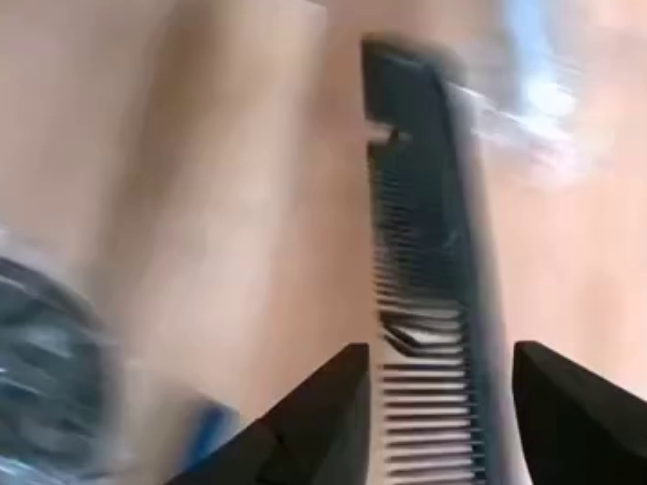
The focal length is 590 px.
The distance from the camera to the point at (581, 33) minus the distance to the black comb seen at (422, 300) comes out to 3.5 centimeters.
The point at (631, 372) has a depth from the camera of 17.9 centimeters.
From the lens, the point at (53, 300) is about 15.3 centimeters away.
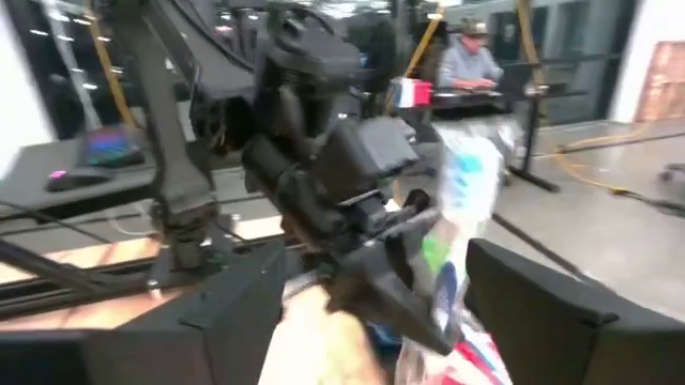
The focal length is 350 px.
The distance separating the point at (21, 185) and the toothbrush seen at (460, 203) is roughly 98.9 centimeters.
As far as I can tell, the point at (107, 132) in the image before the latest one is 16.7 centimeters from the camera.
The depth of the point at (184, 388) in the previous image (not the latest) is 15.6 centimeters.
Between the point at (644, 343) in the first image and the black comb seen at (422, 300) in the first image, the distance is 8.0 centimeters.
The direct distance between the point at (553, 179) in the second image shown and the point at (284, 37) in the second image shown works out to 345.3 centimeters.
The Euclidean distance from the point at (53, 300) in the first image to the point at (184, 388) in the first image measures 3.9 centimeters.
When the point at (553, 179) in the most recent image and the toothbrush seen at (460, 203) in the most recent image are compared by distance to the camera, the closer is the toothbrush seen at (460, 203) in the most recent image.
